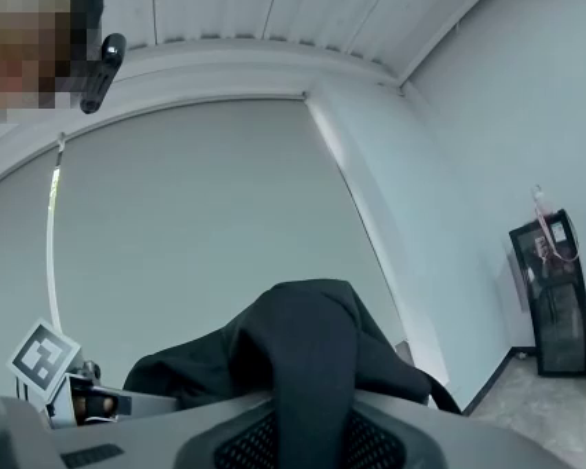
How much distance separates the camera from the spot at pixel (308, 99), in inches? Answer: ~58.4 inches
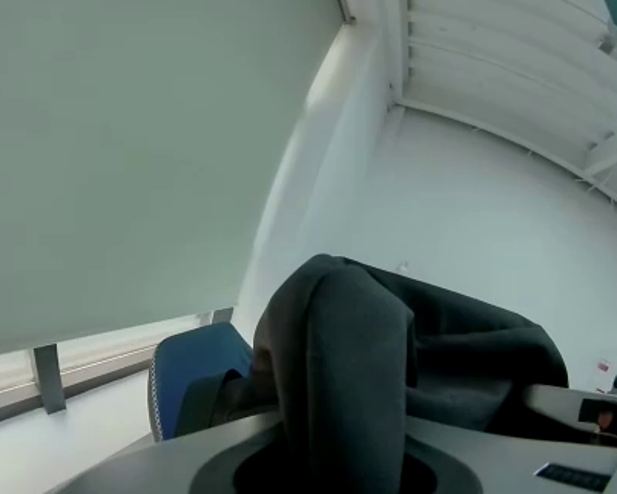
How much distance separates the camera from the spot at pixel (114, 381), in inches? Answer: ~24.8 inches
